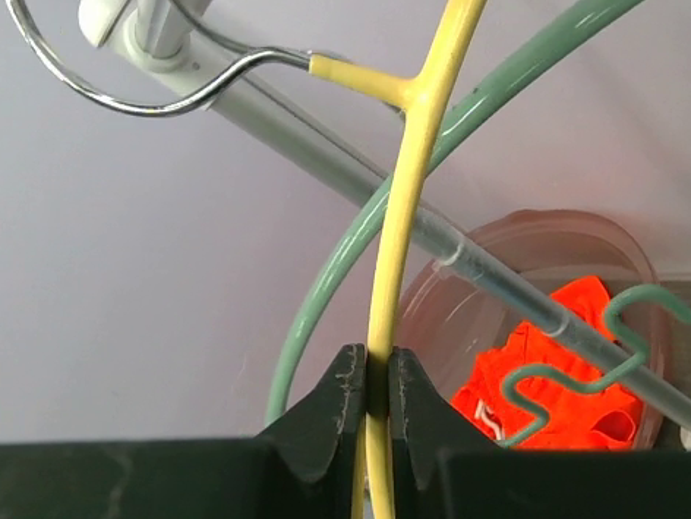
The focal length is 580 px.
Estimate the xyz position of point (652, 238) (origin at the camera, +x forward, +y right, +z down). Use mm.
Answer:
(598, 333, -23)

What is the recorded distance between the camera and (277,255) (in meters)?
0.75

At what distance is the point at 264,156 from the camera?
742mm

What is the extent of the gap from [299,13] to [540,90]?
24.0cm

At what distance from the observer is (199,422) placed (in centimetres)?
70.9

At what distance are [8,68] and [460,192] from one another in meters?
0.52

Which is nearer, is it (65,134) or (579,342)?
(579,342)

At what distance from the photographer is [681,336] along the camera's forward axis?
1.888 feet

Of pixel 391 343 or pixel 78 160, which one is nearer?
pixel 391 343

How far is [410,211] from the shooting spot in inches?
4.92

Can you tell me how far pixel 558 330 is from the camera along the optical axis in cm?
37.9

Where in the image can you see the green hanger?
[549, 32]

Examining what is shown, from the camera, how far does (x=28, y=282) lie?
2.068 ft

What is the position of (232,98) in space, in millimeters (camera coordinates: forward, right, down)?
(276, -52, -74)

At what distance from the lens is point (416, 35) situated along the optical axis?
50.2 cm

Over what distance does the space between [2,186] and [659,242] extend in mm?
698

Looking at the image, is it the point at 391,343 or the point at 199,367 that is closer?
the point at 391,343

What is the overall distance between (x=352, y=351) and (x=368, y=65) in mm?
489
